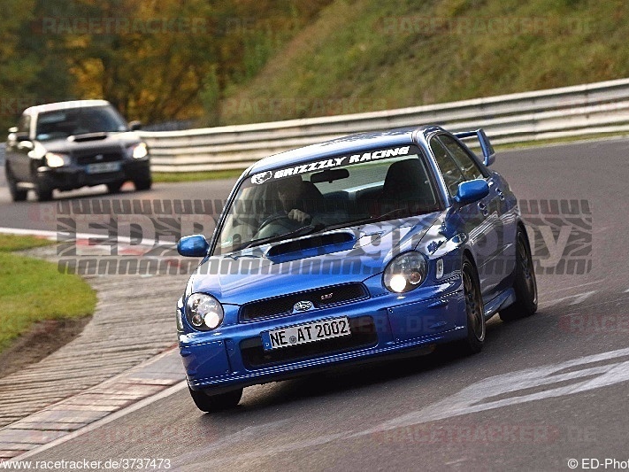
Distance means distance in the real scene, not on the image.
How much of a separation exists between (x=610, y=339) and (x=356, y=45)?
57.6m

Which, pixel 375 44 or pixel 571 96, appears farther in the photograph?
pixel 375 44

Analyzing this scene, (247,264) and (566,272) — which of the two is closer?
(247,264)

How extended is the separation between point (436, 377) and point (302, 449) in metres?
2.43

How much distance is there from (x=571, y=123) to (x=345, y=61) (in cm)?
2383

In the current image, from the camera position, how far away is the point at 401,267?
15.5 meters

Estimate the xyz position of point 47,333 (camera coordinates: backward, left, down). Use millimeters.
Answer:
(-23727, 2308, 840)

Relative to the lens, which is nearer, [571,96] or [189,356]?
[189,356]

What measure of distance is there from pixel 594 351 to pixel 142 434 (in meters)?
2.61

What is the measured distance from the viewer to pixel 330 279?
610 inches

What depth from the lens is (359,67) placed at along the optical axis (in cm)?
7112

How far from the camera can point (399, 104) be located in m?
64.5

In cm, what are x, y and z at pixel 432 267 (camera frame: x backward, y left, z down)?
(-1546, -66, 18)

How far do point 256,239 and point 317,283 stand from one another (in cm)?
207

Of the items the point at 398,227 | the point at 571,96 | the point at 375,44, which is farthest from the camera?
the point at 375,44

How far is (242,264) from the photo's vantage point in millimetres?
16580

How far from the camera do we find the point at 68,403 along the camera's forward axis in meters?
18.4

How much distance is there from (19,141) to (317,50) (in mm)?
26098

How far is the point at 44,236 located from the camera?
37670mm

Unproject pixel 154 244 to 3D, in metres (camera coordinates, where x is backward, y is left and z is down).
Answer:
(-33.41, 1.95, 0.11)

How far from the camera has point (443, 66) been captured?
65.2 meters

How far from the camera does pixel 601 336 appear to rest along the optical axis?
16088 millimetres

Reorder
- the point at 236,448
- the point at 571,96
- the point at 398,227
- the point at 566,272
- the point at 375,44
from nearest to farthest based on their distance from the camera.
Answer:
the point at 236,448 → the point at 398,227 → the point at 566,272 → the point at 571,96 → the point at 375,44
